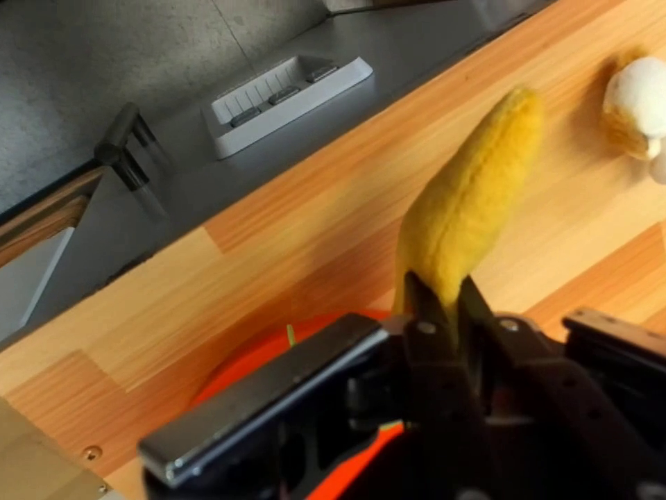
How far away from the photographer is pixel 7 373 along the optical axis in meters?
0.215

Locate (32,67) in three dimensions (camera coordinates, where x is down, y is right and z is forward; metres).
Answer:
(-0.234, -0.383, 0.674)

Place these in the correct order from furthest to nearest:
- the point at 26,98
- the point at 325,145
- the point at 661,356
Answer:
the point at 26,98, the point at 325,145, the point at 661,356

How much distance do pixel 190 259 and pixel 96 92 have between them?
1.947 feet

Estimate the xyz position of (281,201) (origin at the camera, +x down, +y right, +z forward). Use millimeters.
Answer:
(-21, -22, 217)

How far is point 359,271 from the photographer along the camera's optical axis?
0.789 feet

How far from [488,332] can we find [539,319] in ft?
0.570

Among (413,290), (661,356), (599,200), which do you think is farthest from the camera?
(599,200)

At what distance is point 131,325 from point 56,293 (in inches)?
1.79

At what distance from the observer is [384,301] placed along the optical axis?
251 millimetres

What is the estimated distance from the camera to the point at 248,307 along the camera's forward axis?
0.232 m

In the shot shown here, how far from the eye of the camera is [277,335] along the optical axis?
0.768 ft

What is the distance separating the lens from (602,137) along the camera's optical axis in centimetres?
24.7

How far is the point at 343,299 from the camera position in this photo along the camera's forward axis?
24.4 cm

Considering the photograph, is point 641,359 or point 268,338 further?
point 268,338

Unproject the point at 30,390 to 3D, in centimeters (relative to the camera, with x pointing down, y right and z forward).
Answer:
(5.9, -12.7, 22.0)

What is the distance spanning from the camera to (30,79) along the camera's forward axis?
678 millimetres

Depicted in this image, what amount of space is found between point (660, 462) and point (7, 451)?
0.347 m

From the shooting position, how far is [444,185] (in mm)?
160

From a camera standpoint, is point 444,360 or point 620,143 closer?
point 444,360

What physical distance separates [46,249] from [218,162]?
13.6cm

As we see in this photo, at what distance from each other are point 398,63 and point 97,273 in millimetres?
188

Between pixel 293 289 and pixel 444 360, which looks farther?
pixel 293 289
